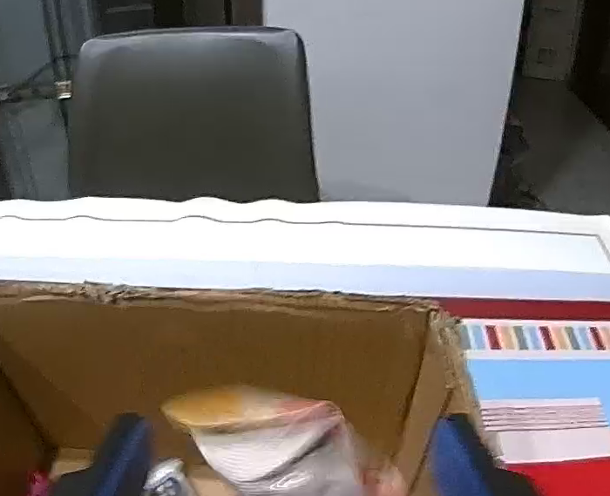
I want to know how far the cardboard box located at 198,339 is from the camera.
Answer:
The camera is 23.2 cm from the cardboard box located at 198,339.
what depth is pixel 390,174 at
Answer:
136.5 cm or so.
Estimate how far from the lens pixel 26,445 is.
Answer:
Pixel 26,445 sits about 27.8 cm away.
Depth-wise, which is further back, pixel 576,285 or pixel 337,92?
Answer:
Pixel 337,92 is further away.
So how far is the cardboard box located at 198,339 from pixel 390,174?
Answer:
Close to 118.7 cm.
